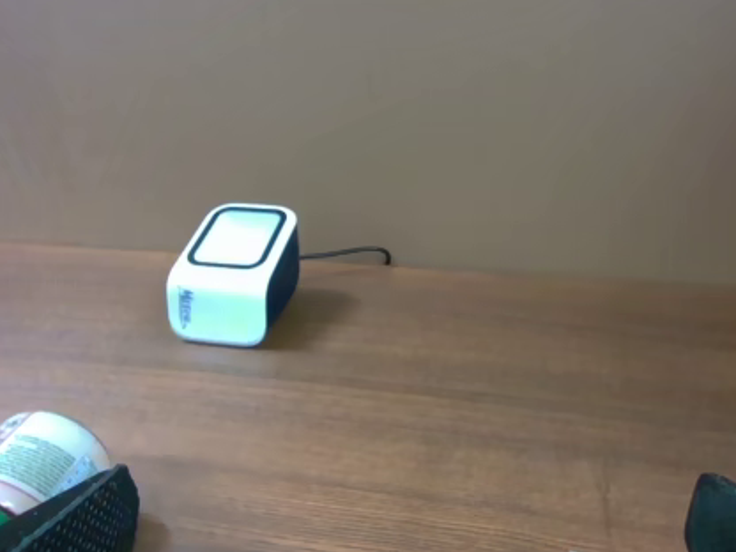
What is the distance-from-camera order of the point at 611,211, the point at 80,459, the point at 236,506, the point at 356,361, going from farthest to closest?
1. the point at 611,211
2. the point at 356,361
3. the point at 236,506
4. the point at 80,459

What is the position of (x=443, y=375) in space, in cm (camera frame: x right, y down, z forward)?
(5.9, 7.8, 44.3)

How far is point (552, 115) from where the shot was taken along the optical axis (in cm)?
53.8

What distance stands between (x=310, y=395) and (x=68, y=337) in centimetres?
24.0

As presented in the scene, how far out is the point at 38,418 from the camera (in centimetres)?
30.4

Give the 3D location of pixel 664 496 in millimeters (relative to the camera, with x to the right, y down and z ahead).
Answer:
(174, 129, 320)

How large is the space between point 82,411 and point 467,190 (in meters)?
0.394

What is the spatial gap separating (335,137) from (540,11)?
0.746ft

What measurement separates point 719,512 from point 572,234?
0.532 m

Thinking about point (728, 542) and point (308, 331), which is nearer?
point (728, 542)

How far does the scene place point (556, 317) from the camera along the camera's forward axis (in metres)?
0.520

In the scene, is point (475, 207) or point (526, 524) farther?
point (475, 207)

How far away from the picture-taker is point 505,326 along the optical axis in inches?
20.06

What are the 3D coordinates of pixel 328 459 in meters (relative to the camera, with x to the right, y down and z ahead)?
(-0.025, 0.116, 0.364)

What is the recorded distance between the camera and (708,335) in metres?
0.481

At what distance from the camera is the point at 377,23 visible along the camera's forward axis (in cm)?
54.0

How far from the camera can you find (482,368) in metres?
0.449

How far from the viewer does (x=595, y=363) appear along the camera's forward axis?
1.478ft

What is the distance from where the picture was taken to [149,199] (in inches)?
26.52

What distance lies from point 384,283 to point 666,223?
29.1cm

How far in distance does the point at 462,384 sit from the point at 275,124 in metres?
0.338

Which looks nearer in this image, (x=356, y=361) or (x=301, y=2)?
(x=356, y=361)

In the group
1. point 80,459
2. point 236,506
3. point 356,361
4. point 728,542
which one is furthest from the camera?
point 356,361
